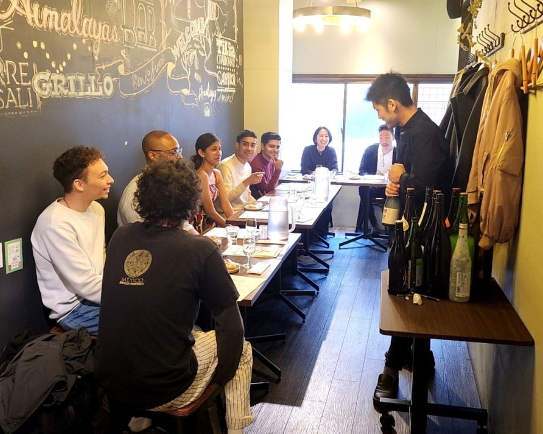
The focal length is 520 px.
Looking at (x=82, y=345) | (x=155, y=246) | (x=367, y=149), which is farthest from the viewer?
(x=367, y=149)

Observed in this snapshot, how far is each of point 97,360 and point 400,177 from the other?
5.26 ft

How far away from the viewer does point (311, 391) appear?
110 inches

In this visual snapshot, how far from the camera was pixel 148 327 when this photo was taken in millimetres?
1704

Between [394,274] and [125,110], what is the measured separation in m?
2.15

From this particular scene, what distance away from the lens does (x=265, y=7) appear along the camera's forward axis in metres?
5.73

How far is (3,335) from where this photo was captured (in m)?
2.37

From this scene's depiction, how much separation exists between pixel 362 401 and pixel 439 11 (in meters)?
5.17

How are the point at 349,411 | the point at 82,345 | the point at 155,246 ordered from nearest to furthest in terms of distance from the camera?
the point at 155,246 < the point at 82,345 < the point at 349,411

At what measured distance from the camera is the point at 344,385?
2.86 m

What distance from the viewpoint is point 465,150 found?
7.38 ft

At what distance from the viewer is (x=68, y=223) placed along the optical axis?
7.55ft

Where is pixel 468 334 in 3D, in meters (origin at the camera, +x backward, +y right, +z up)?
(-1.75, 0.67, -0.40)

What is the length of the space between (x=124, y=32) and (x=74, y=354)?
2165 mm

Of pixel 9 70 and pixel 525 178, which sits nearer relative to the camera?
pixel 525 178

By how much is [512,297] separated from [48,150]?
2.25 meters

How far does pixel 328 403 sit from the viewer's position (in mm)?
2682

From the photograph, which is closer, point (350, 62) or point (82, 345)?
point (82, 345)

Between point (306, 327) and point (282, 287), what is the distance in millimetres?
865

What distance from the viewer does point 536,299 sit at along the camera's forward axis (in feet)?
5.50

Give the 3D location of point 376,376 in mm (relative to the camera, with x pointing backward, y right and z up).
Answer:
(-2951, 600, -913)

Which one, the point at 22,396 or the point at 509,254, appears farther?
the point at 509,254

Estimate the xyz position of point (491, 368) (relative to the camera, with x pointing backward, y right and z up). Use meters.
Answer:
(-2.42, 1.03, -0.71)
